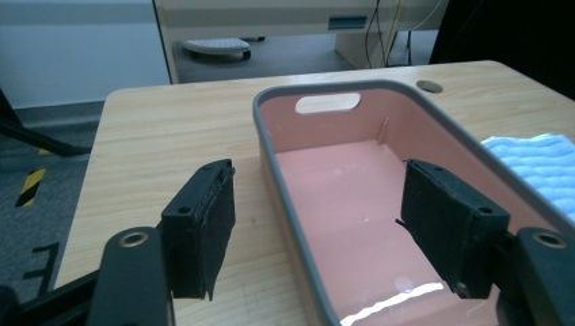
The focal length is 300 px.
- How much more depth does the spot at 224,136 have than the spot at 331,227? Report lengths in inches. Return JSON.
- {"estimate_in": 3.9}
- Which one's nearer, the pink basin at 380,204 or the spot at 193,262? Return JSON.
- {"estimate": "spot at 193,262"}
